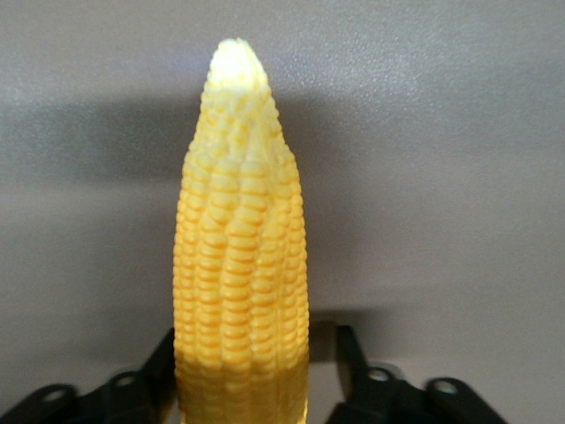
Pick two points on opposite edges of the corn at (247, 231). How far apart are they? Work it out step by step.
Real span ≈ 4.1 cm
Edge pixels: (176, 231), (305, 231)
Span in the image = 305 - 176 = 129 px
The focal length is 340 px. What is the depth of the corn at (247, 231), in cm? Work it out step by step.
Depth = focal length × real span / span in the image = 340 × 4.1 / 129 = 10.8 cm
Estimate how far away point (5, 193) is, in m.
0.132
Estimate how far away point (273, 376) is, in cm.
11.2
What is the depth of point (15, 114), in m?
0.124
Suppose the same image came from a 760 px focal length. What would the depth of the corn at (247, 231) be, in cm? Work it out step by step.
Depth = focal length × real span / span in the image = 760 × 4.1 / 129 = 24.2 cm
